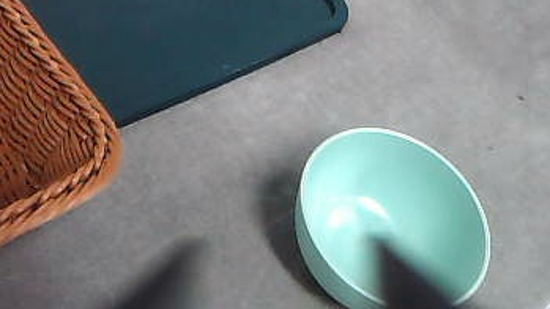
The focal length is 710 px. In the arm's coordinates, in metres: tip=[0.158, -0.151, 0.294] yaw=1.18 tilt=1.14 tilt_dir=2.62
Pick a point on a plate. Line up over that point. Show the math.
Plate: pixel (166, 5)
Where the gripper would land: below the picture
Error right in the picture ≈ -0.023 m
Error up in the picture ≈ 0.349 m
Picture right, in the arm's axes = (cos(yaw), sin(yaw)) = (cos(1.18), sin(1.18)) = (0.381, 0.925)
Picture up, in the arm's axes = (-sin(yaw), cos(yaw)) = (-0.925, 0.381)
Move = error right × picture right + error up × picture up = -0.023 × (0.381, 0.925) + 0.349 × (-0.925, 0.381) = (-0.332, 0.112) m
Target = tip + move = (0.158, -0.151) + (-0.332, 0.112) = (-0.174, -0.039) m
Length of the move = √((-0.332)² + 0.112²) = 0.350 m
Lined up to begin with (within 0.02 m)? 0.350 ≥ 0.02, so no
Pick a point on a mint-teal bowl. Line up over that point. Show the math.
Mint-teal bowl: pixel (391, 218)
Where the gripper would land: below the picture
Error right in the picture ≈ 0.144 m
Error up in the picture ≈ 0.197 m
Picture right, in the arm's axes = (cos(yaw), sin(yaw)) = (cos(1.18), sin(1.18)) = (0.381, 0.925)
Picture up, in the arm's axes = (-sin(yaw), cos(yaw)) = (-0.925, 0.381)
Move = error right × picture right + error up × picture up = 0.144 × (0.381, 0.925) + 0.197 × (-0.925, 0.381) = (-0.127, 0.208) m
Target = tip + move = (0.158, -0.151) + (-0.127, 0.208) = (0.031, 0.057) m
Length of the move = √((-0.127)² + 0.208²) = 0.244 m
Lined up to begin with (within 0.02 m)? 0.244 ≥ 0.02, so no
